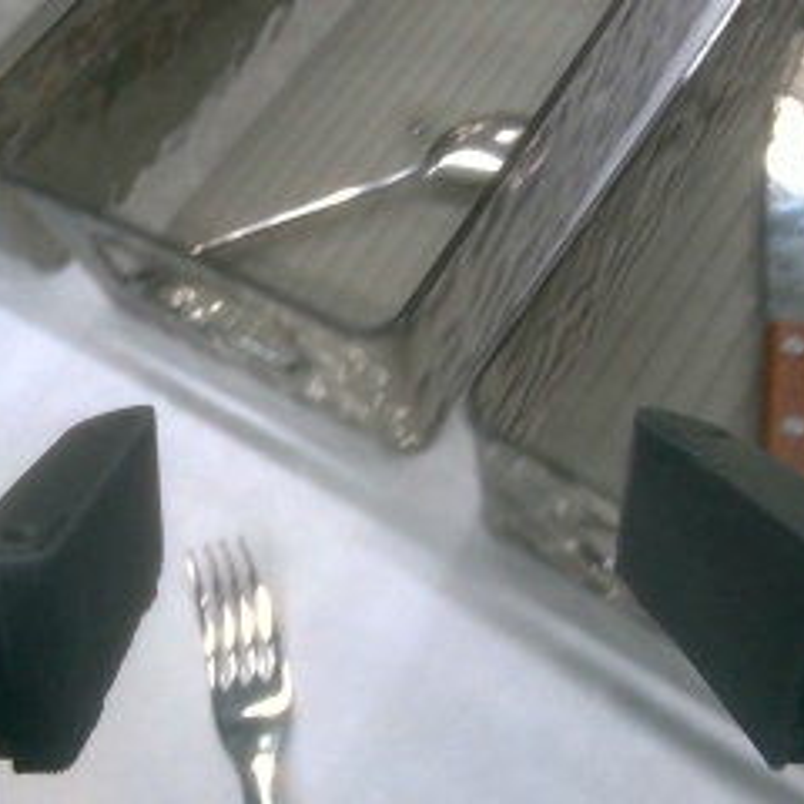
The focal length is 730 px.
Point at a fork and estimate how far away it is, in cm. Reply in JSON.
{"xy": [249, 671], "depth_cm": 22.1}
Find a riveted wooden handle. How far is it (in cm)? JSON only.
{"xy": [792, 440], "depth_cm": 20.4}
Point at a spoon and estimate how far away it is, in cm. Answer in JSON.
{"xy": [463, 159], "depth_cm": 29.0}
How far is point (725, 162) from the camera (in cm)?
26.0
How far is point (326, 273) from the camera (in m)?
0.28
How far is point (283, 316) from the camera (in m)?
0.19
